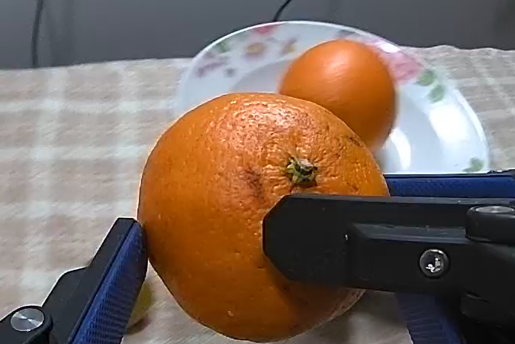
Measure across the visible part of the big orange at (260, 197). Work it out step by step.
Physical size ~ 6.5 cm
Edges: (224, 336), (287, 96)
Apparent size = sqrt((287 - 224)**2 + (336 - 96)**2) = 248 px
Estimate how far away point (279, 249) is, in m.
0.095
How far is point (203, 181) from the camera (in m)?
0.109
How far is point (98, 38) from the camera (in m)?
0.470
